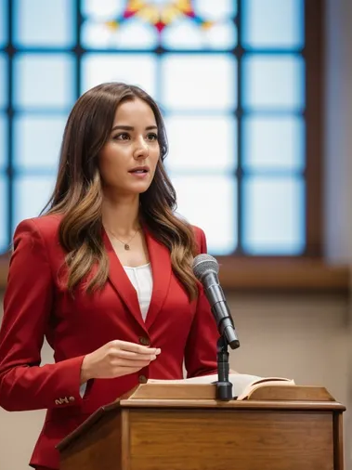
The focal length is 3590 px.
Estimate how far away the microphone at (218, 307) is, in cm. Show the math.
Edges: (205, 254), (230, 348)
Physical size parallel to the image plane ≈ 16.7 cm
Size in the image = √((230 − 205)² + (348 − 254)²) = 97 px
Depth = focal length × physical size ÷ size in the image = 3590 × 16.7 ÷ 97 = 618.1 cm
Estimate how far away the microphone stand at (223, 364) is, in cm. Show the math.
Edges: (222, 335), (222, 401)
Physical size parallel to the image plane ≈ 11.1 cm
Size in the image = 401 − 335 = 66 px
Depth = focal length × physical size ÷ size in the image = 3590 × 11.1 ÷ 66 = 603.8 cm
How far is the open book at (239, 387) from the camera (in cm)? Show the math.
Edges: (147, 380), (294, 384)
Physical size parallel to the image plane ≈ 24.9 cm
Size in the image = √((294 − 147)² + (384 − 380)²) = 147 px
Depth = focal length × physical size ÷ size in the image = 3590 × 24.9 ÷ 147 = 608.1 cm
